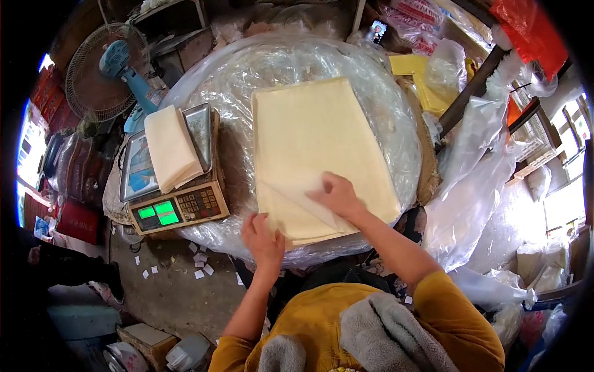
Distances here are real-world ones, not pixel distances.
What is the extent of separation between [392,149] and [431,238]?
16.11 inches

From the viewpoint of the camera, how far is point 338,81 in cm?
58.7

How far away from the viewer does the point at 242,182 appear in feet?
1.637

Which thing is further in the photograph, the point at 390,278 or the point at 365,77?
the point at 365,77

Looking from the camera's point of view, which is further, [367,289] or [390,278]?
[390,278]

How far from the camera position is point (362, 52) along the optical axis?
62.8cm

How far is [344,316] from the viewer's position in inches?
8.24

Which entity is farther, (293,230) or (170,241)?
(170,241)

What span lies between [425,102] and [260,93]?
54.4 centimetres

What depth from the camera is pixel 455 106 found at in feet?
1.265

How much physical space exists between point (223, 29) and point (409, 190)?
3.508 feet

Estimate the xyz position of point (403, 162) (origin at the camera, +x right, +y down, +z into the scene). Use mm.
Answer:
(278, -58, 506)

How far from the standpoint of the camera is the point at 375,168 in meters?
0.473

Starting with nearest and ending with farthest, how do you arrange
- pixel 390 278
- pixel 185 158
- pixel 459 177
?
pixel 185 158
pixel 459 177
pixel 390 278

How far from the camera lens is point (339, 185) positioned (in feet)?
1.221

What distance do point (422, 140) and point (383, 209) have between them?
0.249 meters

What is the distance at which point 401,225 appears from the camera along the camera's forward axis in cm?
52.9

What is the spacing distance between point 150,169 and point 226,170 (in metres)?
0.229

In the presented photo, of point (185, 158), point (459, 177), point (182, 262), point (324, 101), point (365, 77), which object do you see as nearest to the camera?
point (185, 158)

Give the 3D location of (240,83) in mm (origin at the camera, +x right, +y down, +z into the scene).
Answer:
(-254, -368, 615)

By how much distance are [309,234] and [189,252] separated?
76.6 centimetres

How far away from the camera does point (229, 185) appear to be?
1.628 feet

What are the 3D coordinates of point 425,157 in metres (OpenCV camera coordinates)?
(0.337, -0.072, 0.471)
